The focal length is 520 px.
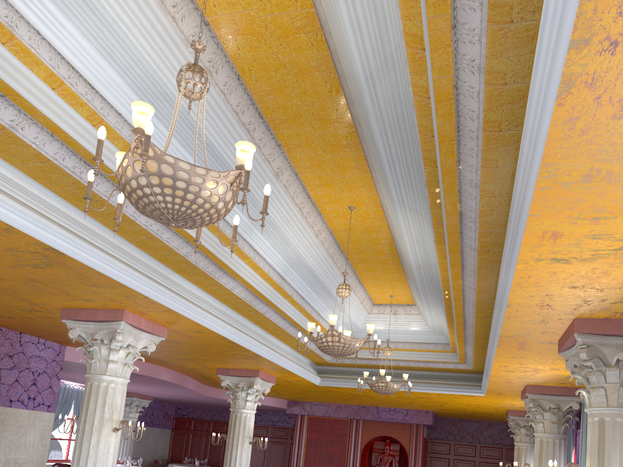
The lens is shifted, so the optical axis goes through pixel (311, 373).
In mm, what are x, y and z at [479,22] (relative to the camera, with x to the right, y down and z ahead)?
(830, -1730, 2569)

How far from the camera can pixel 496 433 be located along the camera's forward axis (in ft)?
60.3

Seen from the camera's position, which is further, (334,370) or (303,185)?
(334,370)

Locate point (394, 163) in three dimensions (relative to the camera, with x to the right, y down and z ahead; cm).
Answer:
(80, -203, 504)

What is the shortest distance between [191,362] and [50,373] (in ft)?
9.11

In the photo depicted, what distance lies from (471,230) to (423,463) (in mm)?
13590

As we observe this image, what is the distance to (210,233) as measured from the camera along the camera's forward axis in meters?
6.24

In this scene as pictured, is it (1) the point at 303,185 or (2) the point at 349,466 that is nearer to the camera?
(1) the point at 303,185

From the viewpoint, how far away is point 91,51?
152 inches

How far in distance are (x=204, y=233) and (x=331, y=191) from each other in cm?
177

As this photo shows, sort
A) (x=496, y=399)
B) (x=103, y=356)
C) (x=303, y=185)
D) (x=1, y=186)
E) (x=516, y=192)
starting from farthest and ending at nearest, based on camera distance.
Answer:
(x=496, y=399) > (x=103, y=356) > (x=303, y=185) > (x=1, y=186) > (x=516, y=192)

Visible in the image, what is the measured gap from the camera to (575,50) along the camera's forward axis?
1.97 m

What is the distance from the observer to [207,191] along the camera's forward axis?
2851mm

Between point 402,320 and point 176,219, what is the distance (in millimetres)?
8914

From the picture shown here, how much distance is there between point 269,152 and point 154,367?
7.65 meters

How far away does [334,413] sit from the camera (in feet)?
58.4

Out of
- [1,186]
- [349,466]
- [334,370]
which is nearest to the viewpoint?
[1,186]

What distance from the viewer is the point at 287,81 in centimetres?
475

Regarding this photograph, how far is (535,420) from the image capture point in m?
10.1

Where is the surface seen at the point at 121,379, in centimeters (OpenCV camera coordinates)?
(-268, 8, 733)

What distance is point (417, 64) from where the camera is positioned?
3272 mm

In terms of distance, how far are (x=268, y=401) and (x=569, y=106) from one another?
15759 mm

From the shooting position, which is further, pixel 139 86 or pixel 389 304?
pixel 389 304
